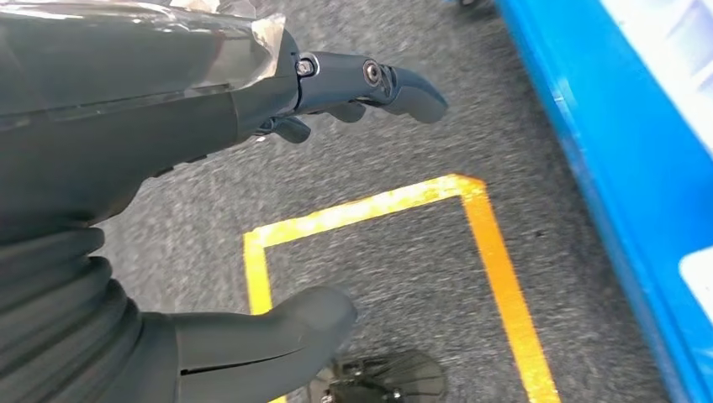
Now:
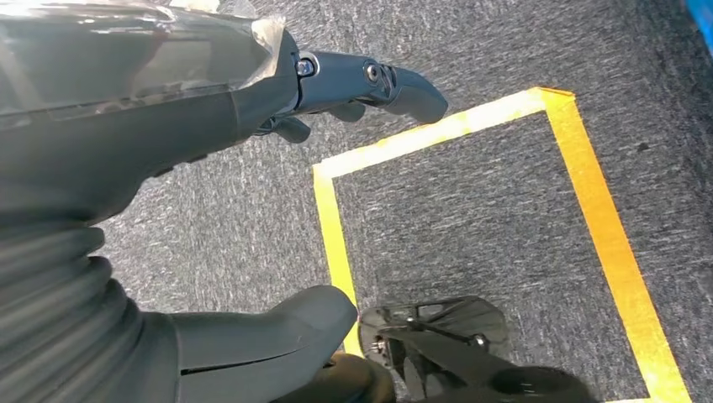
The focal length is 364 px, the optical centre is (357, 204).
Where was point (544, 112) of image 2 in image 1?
[459, 197]
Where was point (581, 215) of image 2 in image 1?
[491, 293]
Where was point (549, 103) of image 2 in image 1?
[463, 189]
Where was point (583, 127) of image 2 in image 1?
[491, 212]
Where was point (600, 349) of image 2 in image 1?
out of view
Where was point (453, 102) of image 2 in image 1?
[381, 182]
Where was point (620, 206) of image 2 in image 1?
[523, 285]
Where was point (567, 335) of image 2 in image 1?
out of view
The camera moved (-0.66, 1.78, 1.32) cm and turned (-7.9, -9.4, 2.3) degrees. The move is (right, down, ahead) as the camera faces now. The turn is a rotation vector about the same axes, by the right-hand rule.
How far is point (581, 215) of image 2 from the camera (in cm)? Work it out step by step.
In image 1: (491, 293)
Lens distortion: small
Corrected for the turn = (491, 293) rotated by (7.9, 9.4, -2.3) degrees = (562, 239)
Disparity in y = 239 - 215 = 24 px
Pixels from centre = 239 - 204 = 35 px
Depth = (focal length · move down - pixels from centre · move ahead) / disparity = (364 · 1.78 - 35 · 1.32) / 24 = (647.92 - 46.2) / 24 = 601.72 / 24 = 25.1 cm
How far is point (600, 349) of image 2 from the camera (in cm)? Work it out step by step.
In image 1: out of view, so can't triangulate
Depth by eye ≈ 23.9 cm
